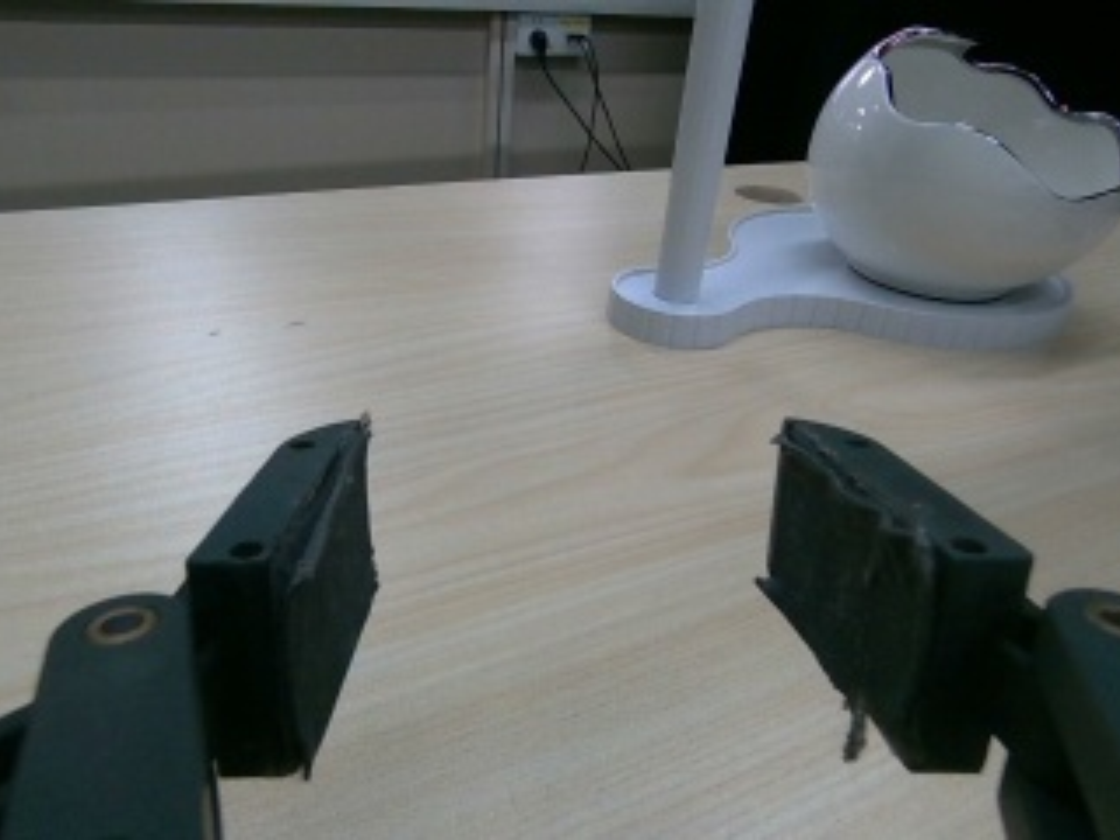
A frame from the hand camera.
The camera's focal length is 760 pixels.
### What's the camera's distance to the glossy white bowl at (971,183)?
0.299 m

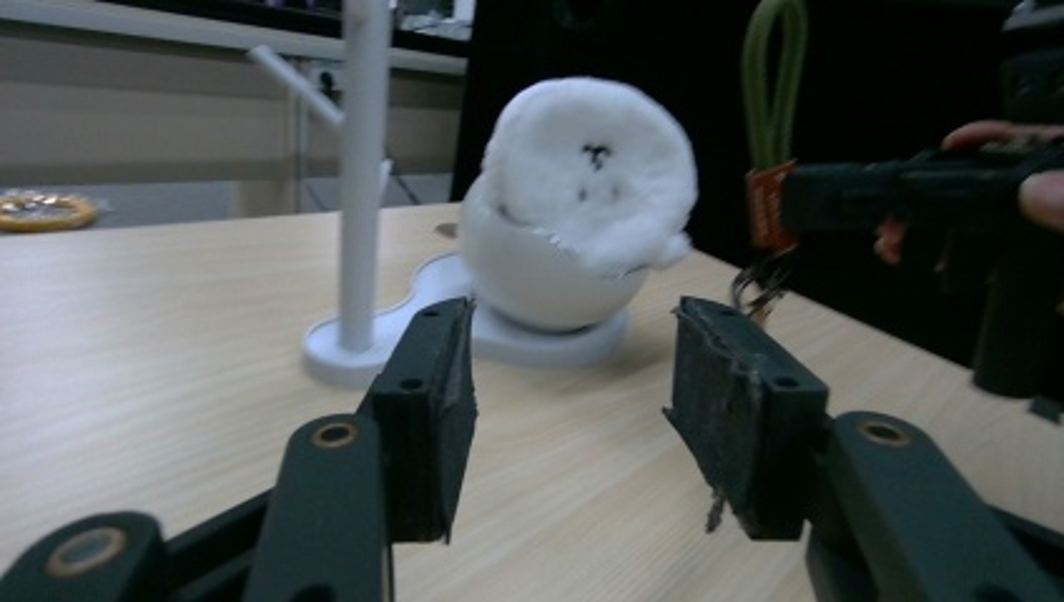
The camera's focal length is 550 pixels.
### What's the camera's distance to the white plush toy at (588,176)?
0.348 m

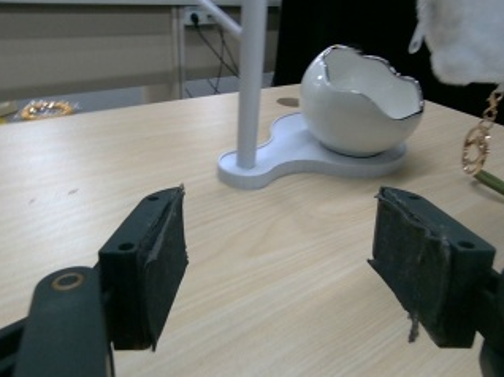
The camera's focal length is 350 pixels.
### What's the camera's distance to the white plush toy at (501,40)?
0.212 m

